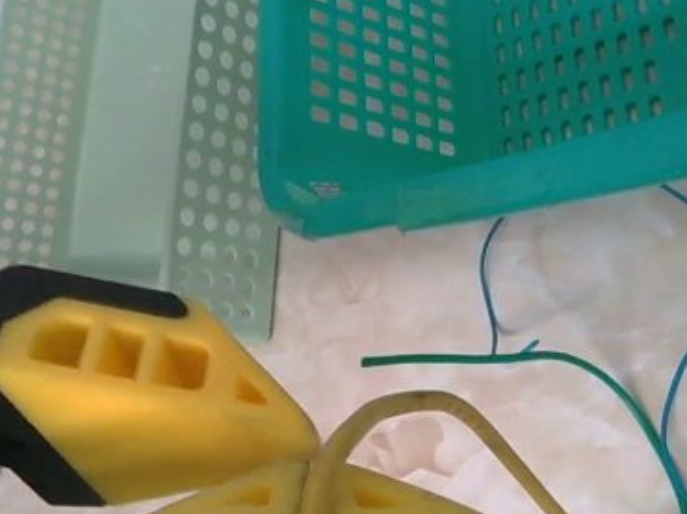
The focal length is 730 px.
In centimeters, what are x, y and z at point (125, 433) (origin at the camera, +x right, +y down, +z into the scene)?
(-4.3, 3.5, 14.3)

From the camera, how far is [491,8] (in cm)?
33.6

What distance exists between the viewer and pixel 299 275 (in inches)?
15.62

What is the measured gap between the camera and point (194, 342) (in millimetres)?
143

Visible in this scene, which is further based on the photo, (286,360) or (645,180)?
(286,360)

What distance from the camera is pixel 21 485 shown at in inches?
22.02

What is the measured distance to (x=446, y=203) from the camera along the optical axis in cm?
21.6

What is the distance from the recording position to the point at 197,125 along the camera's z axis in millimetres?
358

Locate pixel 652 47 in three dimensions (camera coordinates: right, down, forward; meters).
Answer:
(0.120, -0.082, 0.284)

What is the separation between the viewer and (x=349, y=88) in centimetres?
29.3

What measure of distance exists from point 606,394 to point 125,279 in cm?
33.7

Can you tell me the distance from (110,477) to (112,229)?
0.391 m

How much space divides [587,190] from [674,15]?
134mm

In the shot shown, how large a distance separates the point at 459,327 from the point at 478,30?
137mm

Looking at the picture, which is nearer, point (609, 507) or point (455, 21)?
point (609, 507)

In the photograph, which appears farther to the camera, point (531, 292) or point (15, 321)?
point (531, 292)

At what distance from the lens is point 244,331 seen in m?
0.385

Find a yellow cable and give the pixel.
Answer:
(424, 405)
